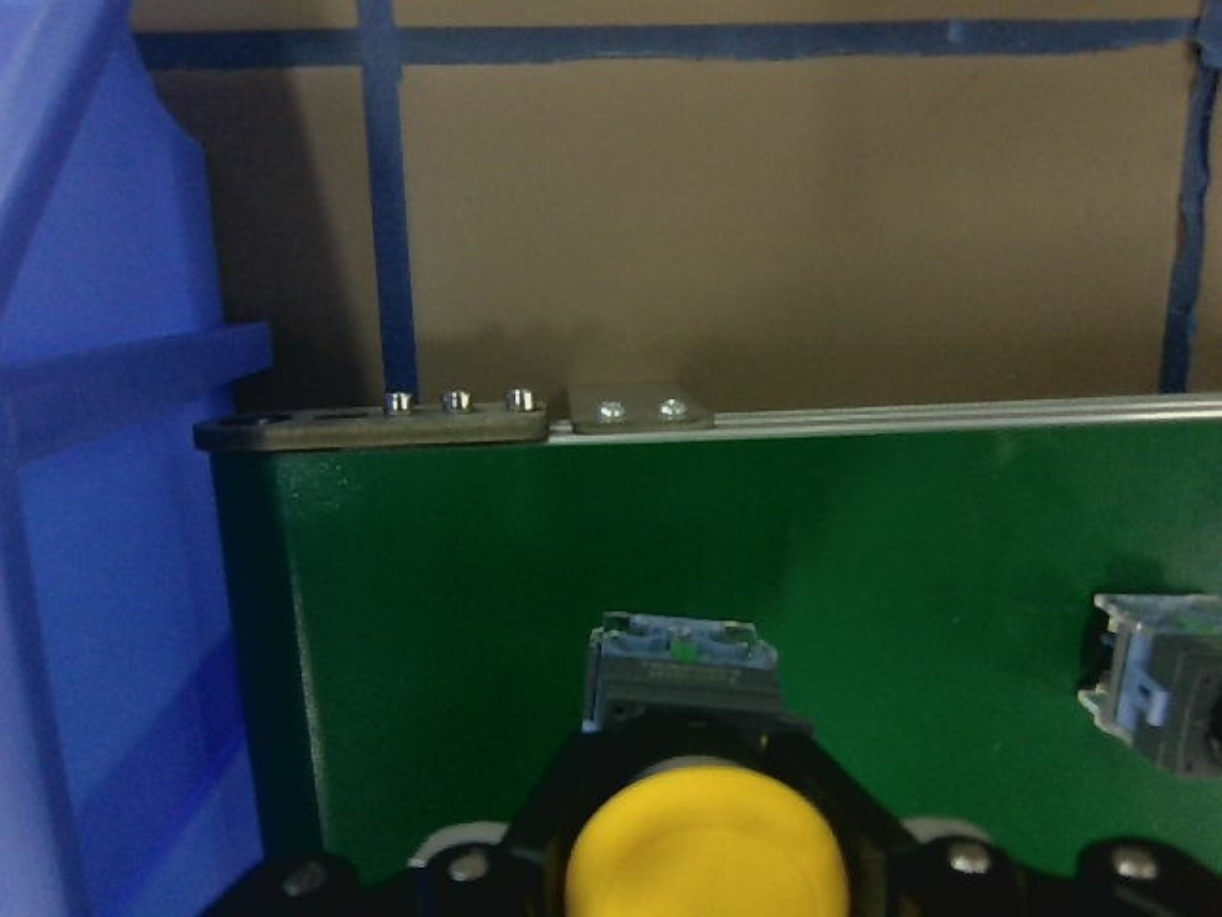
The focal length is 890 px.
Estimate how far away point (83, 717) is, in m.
0.18
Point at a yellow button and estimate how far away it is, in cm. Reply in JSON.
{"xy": [697, 841], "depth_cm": 11.8}
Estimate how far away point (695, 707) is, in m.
0.15
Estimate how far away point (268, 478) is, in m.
0.22
